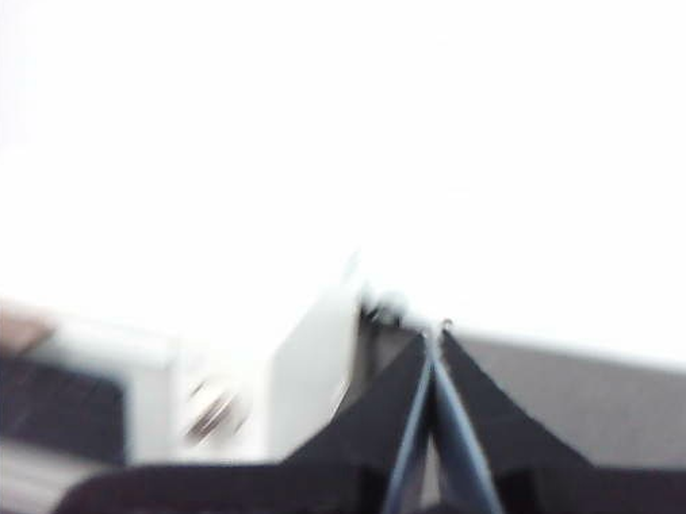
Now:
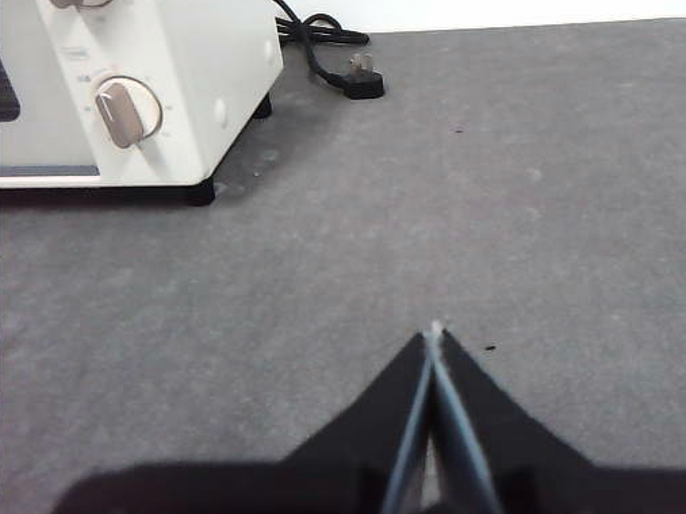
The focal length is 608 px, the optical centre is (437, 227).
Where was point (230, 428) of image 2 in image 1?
out of view
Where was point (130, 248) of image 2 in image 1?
out of view
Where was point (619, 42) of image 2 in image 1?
[647, 390]
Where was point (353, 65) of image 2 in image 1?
hidden
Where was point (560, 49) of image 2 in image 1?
[593, 387]
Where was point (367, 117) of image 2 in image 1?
hidden
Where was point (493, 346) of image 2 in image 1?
out of view
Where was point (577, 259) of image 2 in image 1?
out of view
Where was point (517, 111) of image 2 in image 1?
hidden
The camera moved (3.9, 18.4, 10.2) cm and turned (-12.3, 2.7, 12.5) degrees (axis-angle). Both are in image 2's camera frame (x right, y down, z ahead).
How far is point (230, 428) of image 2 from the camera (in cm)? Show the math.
Same point in image 1: out of view, so can't triangulate
Depth by eye: about 25.8 cm
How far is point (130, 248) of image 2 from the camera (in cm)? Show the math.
Same point in image 1: out of view, so can't triangulate
Depth by eye: about 36.9 cm
